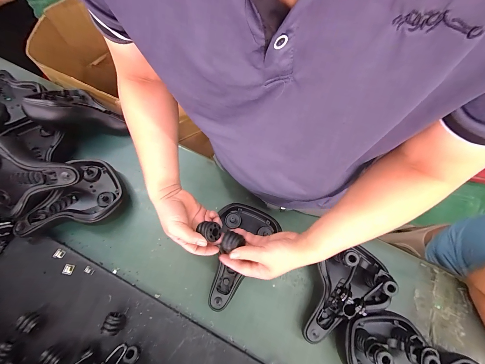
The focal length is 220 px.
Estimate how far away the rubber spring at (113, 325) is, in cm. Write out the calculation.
Edge pixels: (119, 312), (109, 335)
True size ~ 5.6 cm
Size in pixels = sqrt((119 - 109)**2 + (335 - 312)**2) = 25 px
Depth = focal length * true size / size in pixels = 220 * 5.6 / 25 = 49.3 cm
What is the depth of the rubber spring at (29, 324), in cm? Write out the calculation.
Edge pixels: (15, 322), (39, 322)
True size ~ 5.1 cm
Size in pixels = 39 - 15 = 24 px
Depth = focal length * true size / size in pixels = 220 * 5.1 / 24 = 46.8 cm
